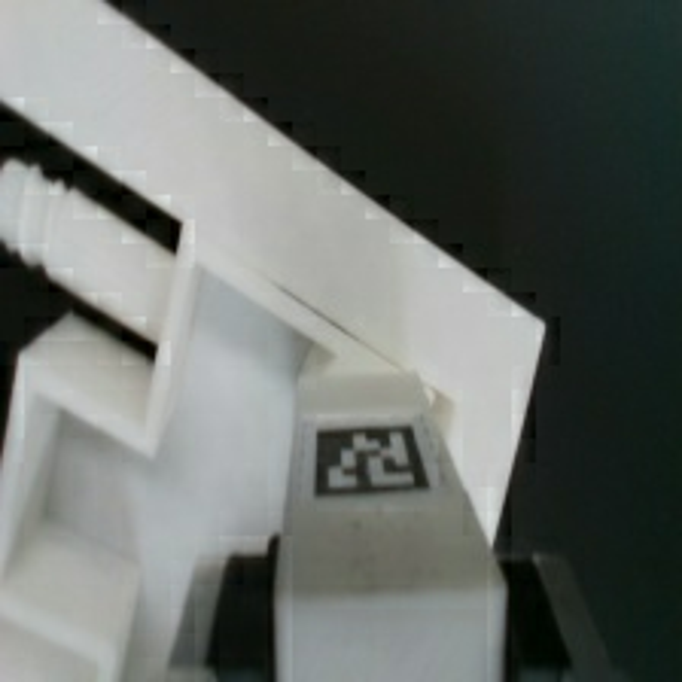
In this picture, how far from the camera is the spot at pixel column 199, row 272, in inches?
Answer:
5.4 inches
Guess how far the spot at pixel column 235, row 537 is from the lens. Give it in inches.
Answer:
6.2 inches
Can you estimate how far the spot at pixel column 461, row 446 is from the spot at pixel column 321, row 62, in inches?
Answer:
3.0 inches
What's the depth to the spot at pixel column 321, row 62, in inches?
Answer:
5.7 inches
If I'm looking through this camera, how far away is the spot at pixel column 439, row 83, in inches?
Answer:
5.9 inches
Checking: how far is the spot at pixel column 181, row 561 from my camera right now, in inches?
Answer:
6.2 inches
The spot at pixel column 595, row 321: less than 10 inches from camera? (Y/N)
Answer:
Y
